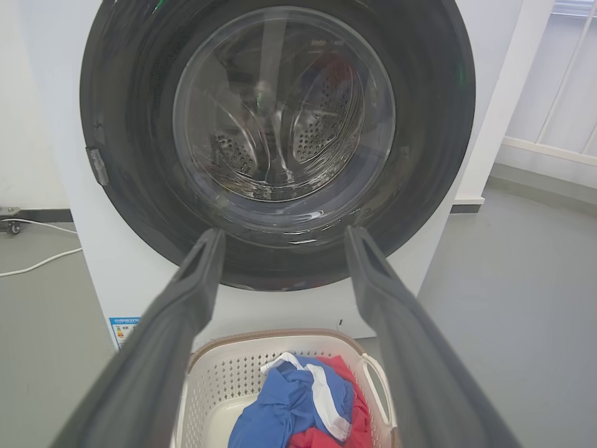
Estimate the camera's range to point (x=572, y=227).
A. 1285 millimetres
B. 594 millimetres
A
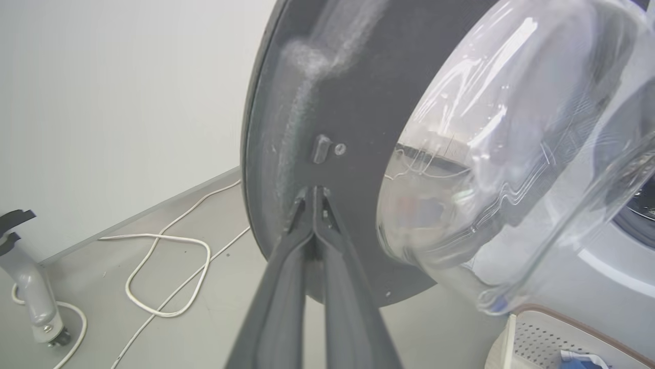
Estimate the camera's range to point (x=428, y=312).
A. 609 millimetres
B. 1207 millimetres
A
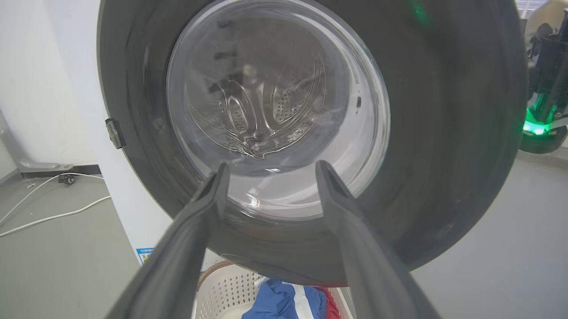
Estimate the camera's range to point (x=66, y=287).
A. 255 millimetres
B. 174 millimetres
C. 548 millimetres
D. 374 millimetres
C
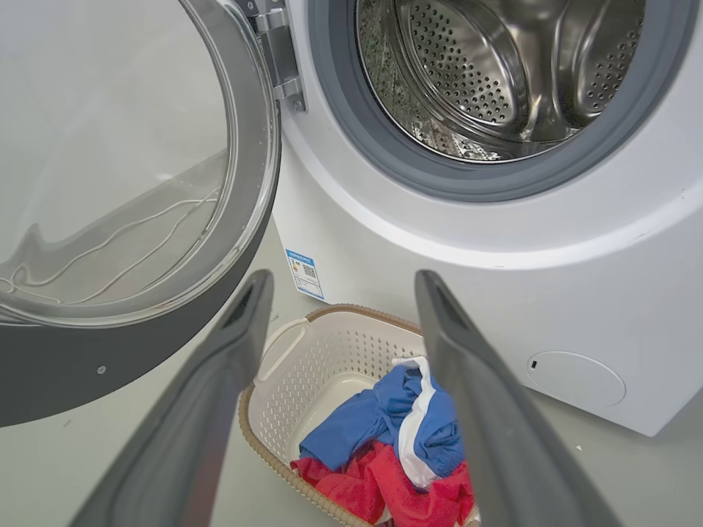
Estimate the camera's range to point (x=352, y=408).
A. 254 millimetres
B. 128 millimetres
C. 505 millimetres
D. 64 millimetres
C
